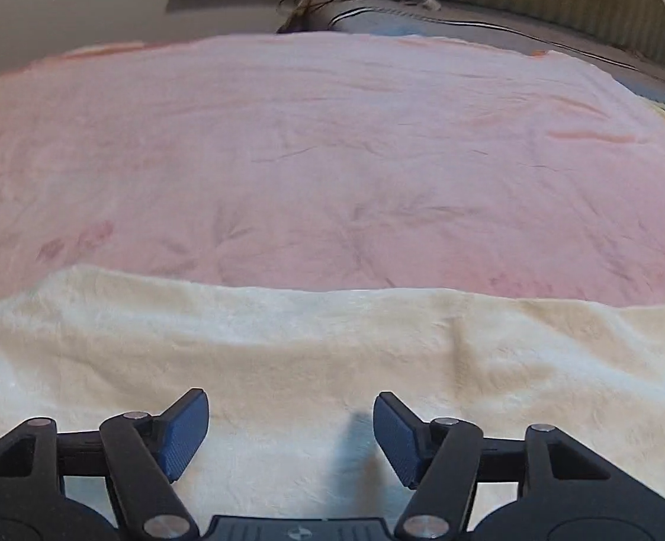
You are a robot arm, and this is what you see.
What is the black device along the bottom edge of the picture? Gripper
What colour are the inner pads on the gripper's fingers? Dark blue
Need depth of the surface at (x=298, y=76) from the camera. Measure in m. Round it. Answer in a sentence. The surface at (x=298, y=76) sits about 0.44 meters away.
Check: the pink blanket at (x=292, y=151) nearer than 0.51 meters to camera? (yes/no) yes
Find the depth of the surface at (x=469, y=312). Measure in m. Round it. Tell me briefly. Estimated at 0.20 meters.
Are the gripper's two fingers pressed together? No, they are apart.
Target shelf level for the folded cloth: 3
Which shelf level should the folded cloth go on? The folded cloth should go on shelf level 3.
